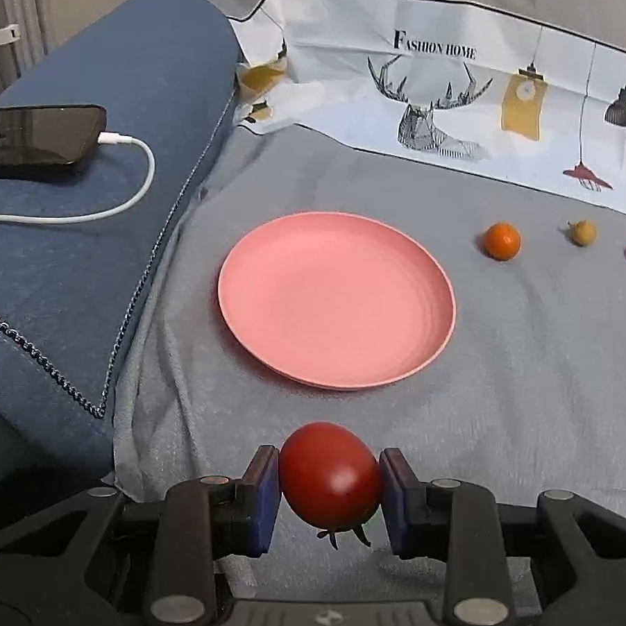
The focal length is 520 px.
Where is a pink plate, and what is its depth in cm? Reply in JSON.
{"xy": [336, 300], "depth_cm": 44.9}
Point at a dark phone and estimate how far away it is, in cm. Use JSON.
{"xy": [35, 141], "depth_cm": 28.7}
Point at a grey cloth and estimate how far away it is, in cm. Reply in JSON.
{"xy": [556, 382], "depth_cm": 42.5}
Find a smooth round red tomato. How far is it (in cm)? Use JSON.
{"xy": [329, 472], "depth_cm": 12.9}
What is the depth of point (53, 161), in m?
0.280
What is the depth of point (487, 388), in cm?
41.4
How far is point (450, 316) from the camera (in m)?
0.424
